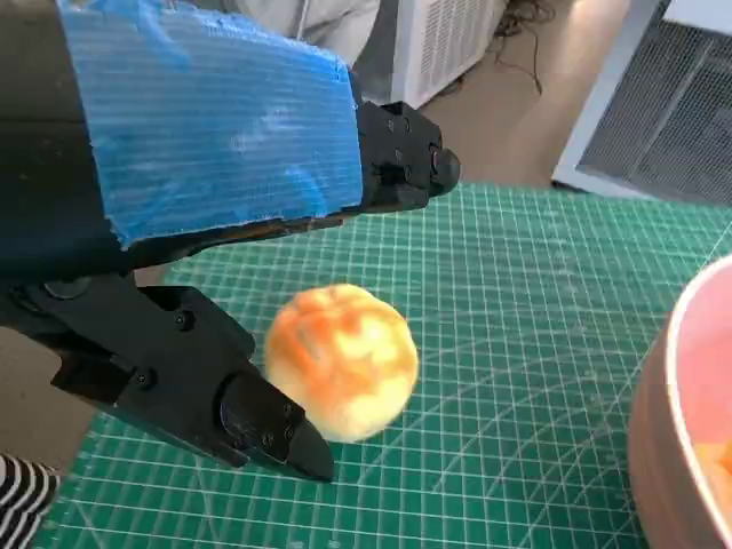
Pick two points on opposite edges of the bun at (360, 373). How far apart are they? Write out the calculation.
Real size ≈ 7.6 cm
Endpoints: (290, 301), (399, 414)
Apparent size = √((399 - 290)² + (414 - 301)²) = 157 px
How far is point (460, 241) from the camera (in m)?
0.310
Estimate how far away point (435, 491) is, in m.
0.206
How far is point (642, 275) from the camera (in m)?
0.299
